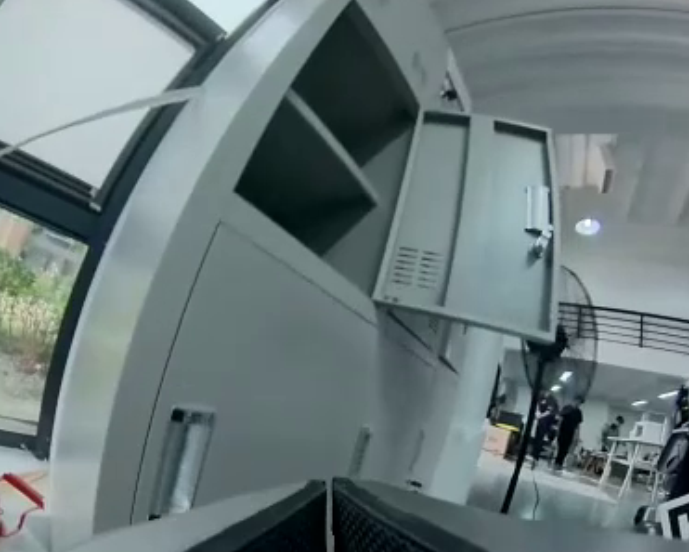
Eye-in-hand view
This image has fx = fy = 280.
Question: I want to know how far the point at (483, 372) is from the camera. Use a full sentence.
Answer: The depth at the point at (483, 372) is 909 millimeters.

Question: Need depth of the point at (233, 365) from the camera. Use a full sentence.
Answer: From the lens, the point at (233, 365) is about 218 millimeters away.

Question: Report the depth value at the point at (396, 197). Use a full sentence.
Answer: Relative to the camera, the point at (396, 197) sits at a depth of 502 millimeters.

Question: From this vantage point, how far off is the point at (398, 478)? Use a full sentence.
Answer: The depth of the point at (398, 478) is 507 millimeters.

Question: distance camera the point at (377, 186)
Use a full sentence.
Answer: The distance from the camera to the point at (377, 186) is 540 millimeters.

Question: Could you estimate how far the point at (236, 164) is from the camera? Use a full sentence.
Answer: Relative to the camera, the point at (236, 164) sits at a depth of 226 millimeters.

